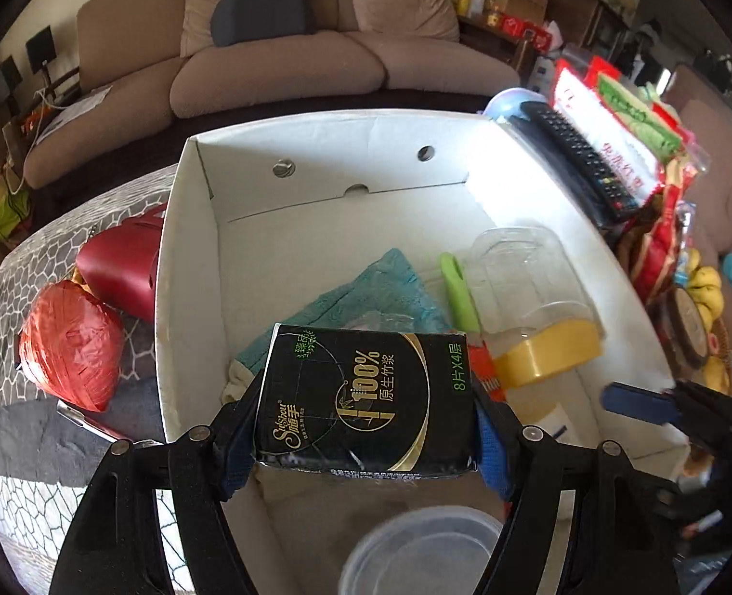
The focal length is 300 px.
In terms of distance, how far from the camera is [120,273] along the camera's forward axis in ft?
0.536

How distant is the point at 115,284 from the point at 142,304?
0.031 m

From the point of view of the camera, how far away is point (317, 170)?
10.33 inches

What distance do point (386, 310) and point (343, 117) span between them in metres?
0.169

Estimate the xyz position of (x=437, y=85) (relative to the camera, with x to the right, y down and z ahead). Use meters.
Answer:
(0.240, -0.706, 0.784)

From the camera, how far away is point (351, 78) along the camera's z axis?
681 millimetres

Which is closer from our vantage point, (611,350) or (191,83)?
(611,350)

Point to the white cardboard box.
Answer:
(320,136)

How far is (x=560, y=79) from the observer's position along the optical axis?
0.243 meters

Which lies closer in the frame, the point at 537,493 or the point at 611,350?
the point at 537,493

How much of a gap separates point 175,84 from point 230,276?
0.770m

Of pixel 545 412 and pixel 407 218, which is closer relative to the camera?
pixel 545 412

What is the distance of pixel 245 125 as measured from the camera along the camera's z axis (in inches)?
7.90

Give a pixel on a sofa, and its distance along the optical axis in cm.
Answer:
(271, 73), 60.4 cm

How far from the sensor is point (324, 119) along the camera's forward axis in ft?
0.718

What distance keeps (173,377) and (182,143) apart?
840 mm

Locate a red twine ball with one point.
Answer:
(71,345)

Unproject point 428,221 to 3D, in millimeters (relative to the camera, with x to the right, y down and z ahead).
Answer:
(65, -79, 300)

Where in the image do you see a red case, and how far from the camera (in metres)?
(122,271), 0.164 metres

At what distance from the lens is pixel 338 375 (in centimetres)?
9.3

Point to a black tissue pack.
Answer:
(368,396)

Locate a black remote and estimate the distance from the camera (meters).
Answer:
(580, 155), 0.220 meters

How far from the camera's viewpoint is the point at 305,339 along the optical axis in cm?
10.2
